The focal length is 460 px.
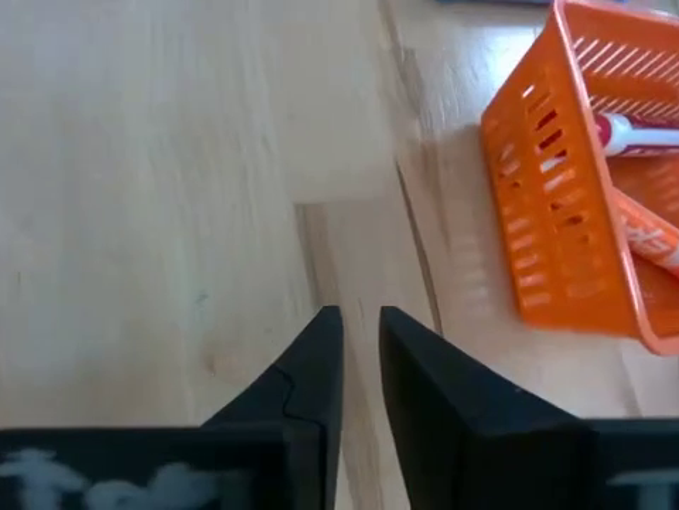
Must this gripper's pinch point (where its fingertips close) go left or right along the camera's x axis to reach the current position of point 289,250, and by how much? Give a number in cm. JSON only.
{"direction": "left", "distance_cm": 2.4}

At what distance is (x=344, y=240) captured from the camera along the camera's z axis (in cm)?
16.2

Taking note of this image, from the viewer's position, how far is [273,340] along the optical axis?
0.145 m

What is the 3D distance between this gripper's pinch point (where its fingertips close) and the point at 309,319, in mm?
45

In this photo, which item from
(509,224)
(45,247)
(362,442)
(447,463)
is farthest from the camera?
(509,224)

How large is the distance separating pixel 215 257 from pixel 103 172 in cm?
4.2

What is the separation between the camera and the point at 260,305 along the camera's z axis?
14.6cm

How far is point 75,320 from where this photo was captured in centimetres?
12.5

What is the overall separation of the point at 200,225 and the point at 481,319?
108 millimetres

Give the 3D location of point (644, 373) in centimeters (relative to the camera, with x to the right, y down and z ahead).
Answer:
(13.1, 5.1, 20.0)

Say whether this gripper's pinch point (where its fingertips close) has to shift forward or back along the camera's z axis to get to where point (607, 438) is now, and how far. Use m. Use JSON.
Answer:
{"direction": "back", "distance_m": 0.073}

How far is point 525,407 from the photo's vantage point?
0.207 ft

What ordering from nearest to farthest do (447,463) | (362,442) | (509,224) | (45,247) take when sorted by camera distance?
(447,463) < (45,247) < (362,442) < (509,224)

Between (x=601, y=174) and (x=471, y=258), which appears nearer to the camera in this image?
(x=601, y=174)

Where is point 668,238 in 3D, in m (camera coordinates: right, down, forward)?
(0.139, -0.007, 0.197)

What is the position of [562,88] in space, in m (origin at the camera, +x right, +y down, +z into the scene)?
(0.069, -0.052, 0.144)

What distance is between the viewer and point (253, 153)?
0.513ft

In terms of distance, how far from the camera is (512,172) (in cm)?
17.5

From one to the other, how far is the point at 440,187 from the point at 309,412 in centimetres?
13.8

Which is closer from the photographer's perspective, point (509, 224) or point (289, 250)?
point (289, 250)

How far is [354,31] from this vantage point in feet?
0.607

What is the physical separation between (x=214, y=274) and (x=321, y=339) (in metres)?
0.067

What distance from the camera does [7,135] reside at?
129mm

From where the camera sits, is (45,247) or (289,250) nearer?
(45,247)

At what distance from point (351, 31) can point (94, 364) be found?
153 mm

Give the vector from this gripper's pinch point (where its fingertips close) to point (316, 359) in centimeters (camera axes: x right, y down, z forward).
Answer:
(-1.1, 0.0, -3.2)

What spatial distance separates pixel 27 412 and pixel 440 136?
0.168m
